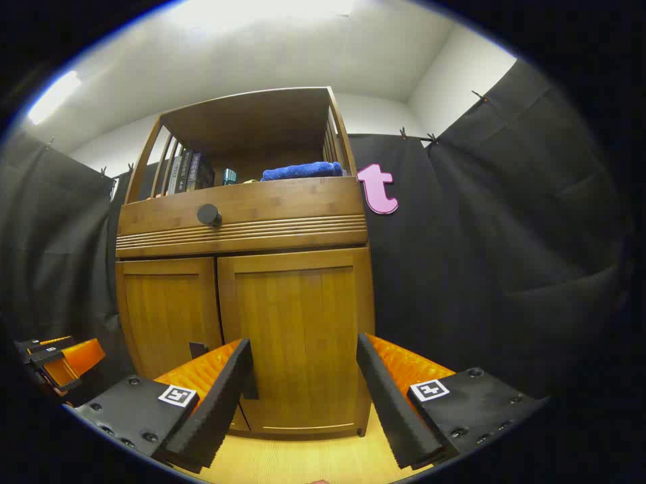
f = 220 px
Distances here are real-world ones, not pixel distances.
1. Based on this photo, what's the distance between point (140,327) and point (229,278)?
Approx. 11.1 in
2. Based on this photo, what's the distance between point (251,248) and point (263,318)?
Approx. 5.7 in
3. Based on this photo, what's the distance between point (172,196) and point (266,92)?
Approx. 18.5 in
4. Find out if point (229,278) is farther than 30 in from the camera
No
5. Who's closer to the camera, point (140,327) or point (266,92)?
Point (140,327)
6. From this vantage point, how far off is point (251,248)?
Approx. 14.3 in
